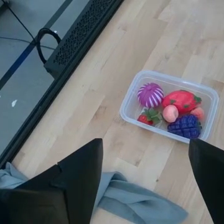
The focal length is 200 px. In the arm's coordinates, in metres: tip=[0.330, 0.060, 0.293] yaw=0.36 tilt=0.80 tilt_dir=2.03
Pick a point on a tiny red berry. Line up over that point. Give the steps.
Tiny red berry: pixel (144, 118)
Spot straight below the gripper: (151, 192)
Gap right in the picture: about -0.007 m
Gap up in the picture: about 0.136 m
Picture right, in the arm's axes = (cos(yaw), sin(yaw)) = (cos(0.36), sin(0.36)) = (0.936, 0.352)
Picture up, in the arm's axes = (-sin(yaw), cos(yaw)) = (-0.352, 0.936)
Move = gap right * picture right + gap up * picture up = -0.007 * (0.936, 0.352) + 0.136 * (-0.352, 0.936) = (-0.054, 0.125) m
Goal = tip + move = (0.330, 0.060) + (-0.054, 0.125) = (0.276, 0.185) m
Distance to move = sqrt((-0.054)^2 + 0.125^2) = 0.136 m
Lined up already (within 0.02 m)? 0.136 >= 0.02, so no
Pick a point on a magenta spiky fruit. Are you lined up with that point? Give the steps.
Magenta spiky fruit: pixel (150, 95)
Spot straight below the gripper: (151, 192)
Gap right in the picture: about 0.007 m
Gap up in the picture: about 0.183 m
Picture right, in the arm's axes = (cos(yaw), sin(yaw)) = (cos(0.36), sin(0.36)) = (0.936, 0.352)
Picture up, in the arm's axes = (-sin(yaw), cos(yaw)) = (-0.352, 0.936)
Move = gap right * picture right + gap up * picture up = 0.007 * (0.936, 0.352) + 0.183 * (-0.352, 0.936) = (-0.058, 0.174) m
Goal = tip + move = (0.330, 0.060) + (-0.058, 0.174) = (0.272, 0.234) m
Distance to move = sqrt((-0.058)^2 + 0.174^2) = 0.183 m
Lined up (within 0.02 m)? 0.183 >= 0.02, so no
